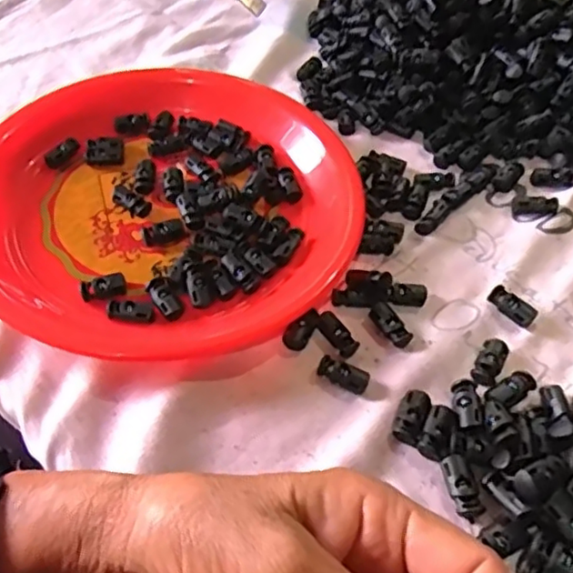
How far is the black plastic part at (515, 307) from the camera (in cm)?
36.7
